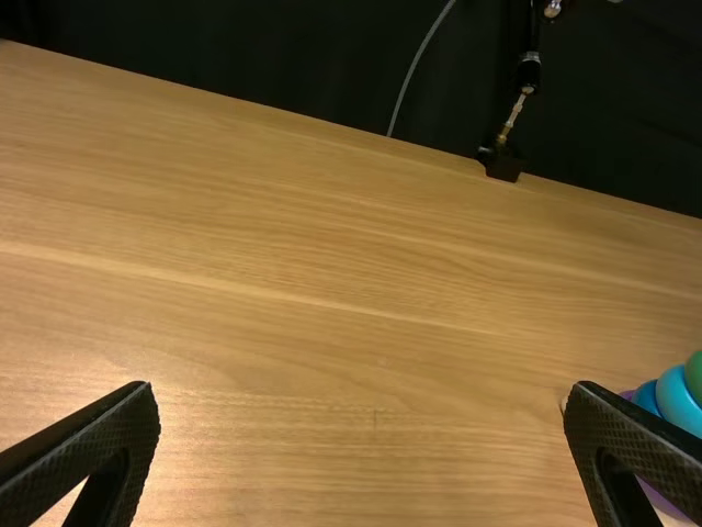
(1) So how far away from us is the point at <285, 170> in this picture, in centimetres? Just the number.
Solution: 45.1
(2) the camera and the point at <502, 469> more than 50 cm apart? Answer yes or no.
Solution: no
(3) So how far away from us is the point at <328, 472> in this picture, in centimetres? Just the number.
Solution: 22.1
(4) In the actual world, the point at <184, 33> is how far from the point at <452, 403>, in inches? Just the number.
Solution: 23.2
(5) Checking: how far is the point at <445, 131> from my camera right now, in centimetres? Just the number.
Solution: 66.6
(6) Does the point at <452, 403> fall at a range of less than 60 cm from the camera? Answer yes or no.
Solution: yes
